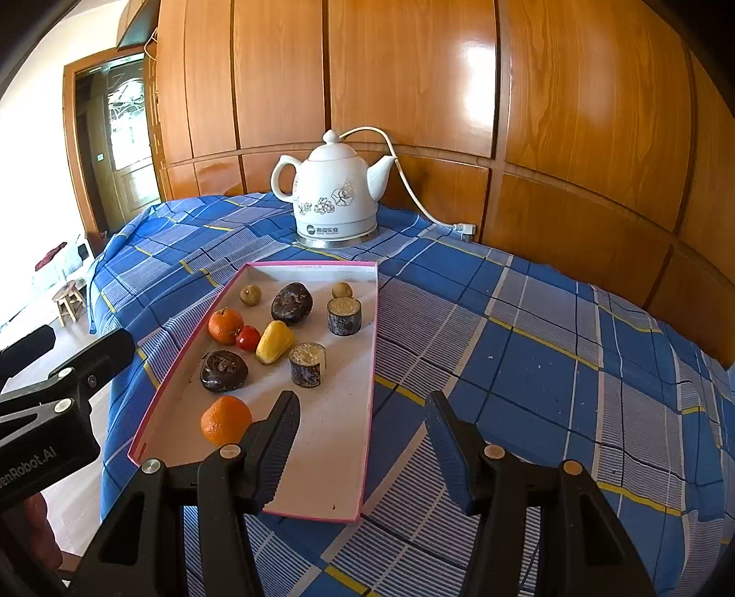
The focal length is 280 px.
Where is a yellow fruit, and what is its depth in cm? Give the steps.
Position in the image: (276, 339)
Edge pixels: (263, 332), (282, 354)
Apparent span = sqrt((282 - 263)**2 + (354 - 332)**2) = 29 px
True span ~ 2.7 cm
Distance from the camera = focal length * true span / apparent span = 280 * 2.7 / 29 = 26.1 cm
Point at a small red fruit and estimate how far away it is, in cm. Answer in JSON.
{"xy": [248, 336], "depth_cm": 26.6}
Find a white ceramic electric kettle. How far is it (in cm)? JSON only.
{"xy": [335, 198], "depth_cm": 40.9}
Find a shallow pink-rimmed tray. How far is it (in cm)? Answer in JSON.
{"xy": [322, 481], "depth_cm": 17.7}
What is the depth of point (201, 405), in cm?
22.3
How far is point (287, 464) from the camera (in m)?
0.187
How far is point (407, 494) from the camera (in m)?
0.171
